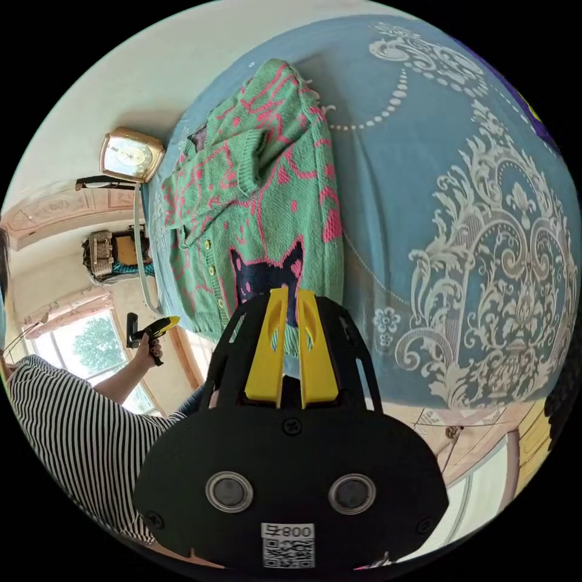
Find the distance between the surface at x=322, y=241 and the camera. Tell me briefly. Measured from the camera, the surface at x=322, y=241 is 20.2 cm away.
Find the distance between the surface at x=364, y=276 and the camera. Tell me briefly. Measured from the camera, the surface at x=364, y=276 is 19.8 cm away.
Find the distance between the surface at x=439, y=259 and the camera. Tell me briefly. Measured from the camera, the surface at x=439, y=259 is 14.3 cm away.
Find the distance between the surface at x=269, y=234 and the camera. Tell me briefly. Measured from the camera, the surface at x=269, y=234 is 25.0 cm away.
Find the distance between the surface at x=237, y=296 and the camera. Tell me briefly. Measured from the camera, the surface at x=237, y=296 is 34.1 cm away.
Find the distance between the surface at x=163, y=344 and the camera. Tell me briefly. Measured from the camera, the surface at x=163, y=344 is 232.0 cm away.
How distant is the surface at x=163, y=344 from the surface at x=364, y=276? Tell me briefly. As the crow flies, the surface at x=364, y=276 to the surface at x=163, y=344 is 324.1 cm.
